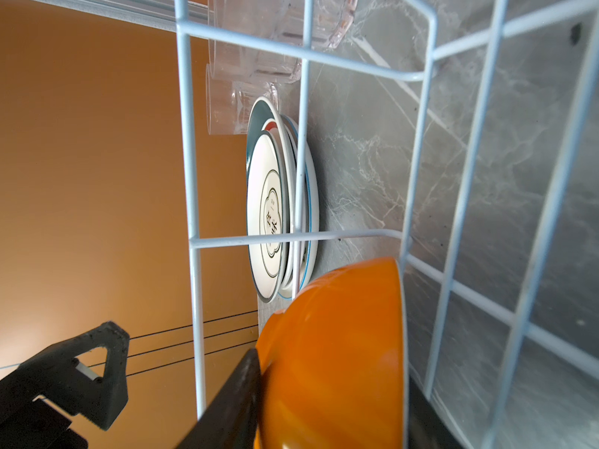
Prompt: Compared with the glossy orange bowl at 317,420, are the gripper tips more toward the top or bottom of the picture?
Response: Top.

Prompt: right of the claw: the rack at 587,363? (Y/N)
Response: Y

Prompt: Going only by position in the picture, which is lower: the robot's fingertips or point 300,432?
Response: Point 300,432.

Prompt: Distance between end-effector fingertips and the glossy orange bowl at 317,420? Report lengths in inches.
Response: 1.1 in.

